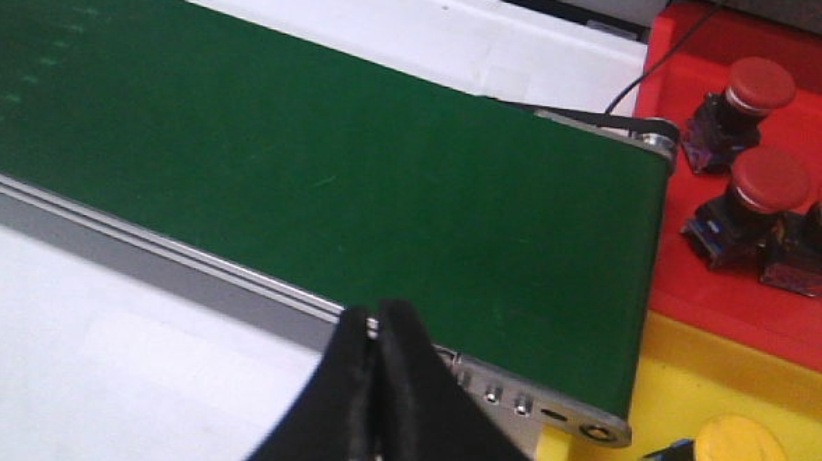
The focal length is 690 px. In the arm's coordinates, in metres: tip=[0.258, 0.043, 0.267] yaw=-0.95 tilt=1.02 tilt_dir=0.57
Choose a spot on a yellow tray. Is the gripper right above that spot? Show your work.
Yellow tray: at (696, 376)
Where the gripper would land: below the image
Error right in the image ≈ 0.187 m
Error up in the image ≈ 0.093 m
Image right, in the arm's axes = (cos(yaw), sin(yaw)) = (cos(-0.95), sin(-0.95)) = (0.582, -0.813)
Image up, in the arm's axes = (-sin(yaw), cos(yaw)) = (0.813, 0.582)
Move = error right × image right + error up × image up = 0.187 × (0.582, -0.813) + 0.093 × (0.813, 0.582) = (0.184, -0.098) m
Goal = tip + move = (0.258, 0.043) + (0.184, -0.098) = (0.442, -0.055) m
Length of the move = √(0.184² + (-0.098)²) = 0.208 m
Lined up (within 0.02 m)? 0.208 ≥ 0.02, so no
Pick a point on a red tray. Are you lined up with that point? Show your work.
Red tray: at (727, 302)
Where the gripper would land: below the image
Error right in the image ≈ 0.218 m
Error up in the image ≈ 0.137 m
Image right, in the arm's axes = (cos(yaw), sin(yaw)) = (cos(-0.95), sin(-0.95)) = (0.582, -0.813)
Image up, in the arm's axes = (-sin(yaw), cos(yaw)) = (0.813, 0.582)
Move = error right × image right + error up × image up = 0.218 × (0.582, -0.813) + 0.137 × (0.813, 0.582) = (0.238, -0.097) m
Goal = tip + move = (0.258, 0.043) + (0.238, -0.097) = (0.496, -0.054) m
Length of the move = √(0.238² + (-0.097)²) = 0.257 m
Lined up (within 0.02 m)? 0.257 ≥ 0.02, so no
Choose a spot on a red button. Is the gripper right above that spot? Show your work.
Red button: at (770, 179)
Where the gripper would land: below the image
Error right in the image ≈ 0.215 m
Error up in the image ≈ 0.168 m
Image right, in the arm's axes = (cos(yaw), sin(yaw)) = (cos(-0.95), sin(-0.95)) = (0.582, -0.813)
Image up, in the arm's axes = (-sin(yaw), cos(yaw)) = (0.813, 0.582)
Move = error right × image right + error up × image up = 0.215 × (0.582, -0.813) + 0.168 × (0.813, 0.582) = (0.262, -0.077) m
Goal = tip + move = (0.258, 0.043) + (0.262, -0.077) = (0.520, -0.034) m
Length of the move = √(0.262² + (-0.077)²) = 0.273 m
Lined up (within 0.02 m)? 0.273 ≥ 0.02, so no
